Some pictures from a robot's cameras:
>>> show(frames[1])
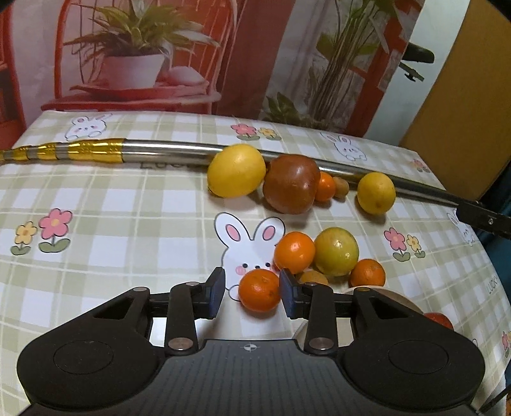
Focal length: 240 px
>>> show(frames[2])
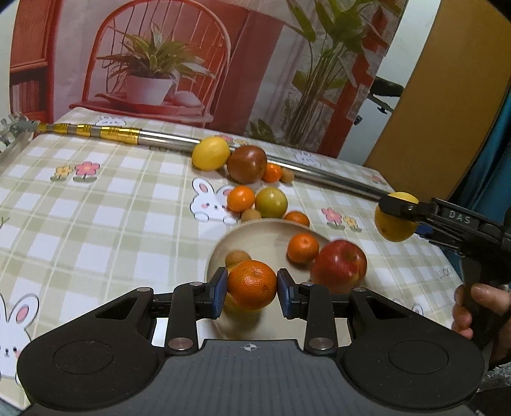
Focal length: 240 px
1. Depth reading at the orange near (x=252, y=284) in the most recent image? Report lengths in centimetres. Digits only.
13.2
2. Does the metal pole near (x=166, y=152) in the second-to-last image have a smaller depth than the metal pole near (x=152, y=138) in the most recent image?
Yes
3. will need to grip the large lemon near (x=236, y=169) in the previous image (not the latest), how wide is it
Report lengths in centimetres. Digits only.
5.9
